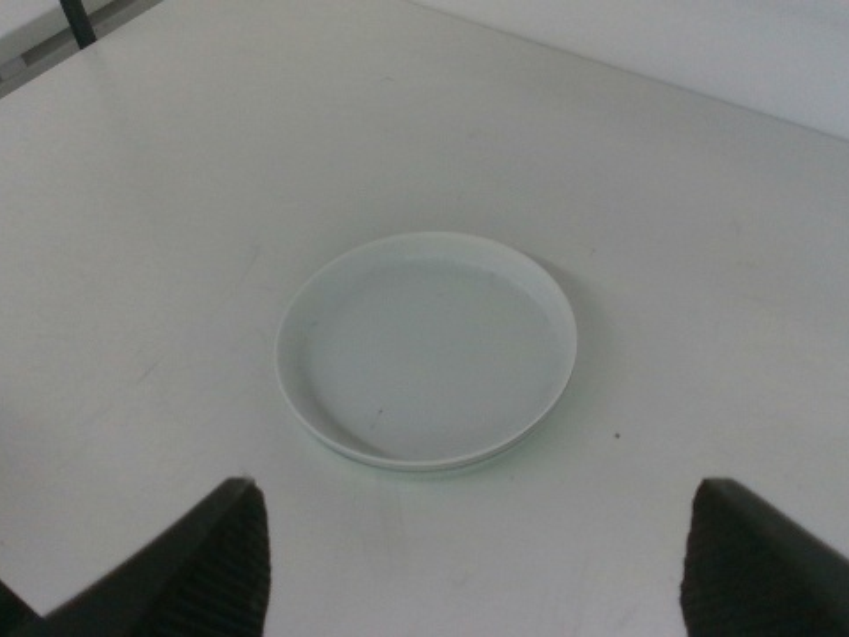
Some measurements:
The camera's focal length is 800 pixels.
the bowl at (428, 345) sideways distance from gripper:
14 millimetres to the left.
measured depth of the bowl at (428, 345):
520 millimetres.
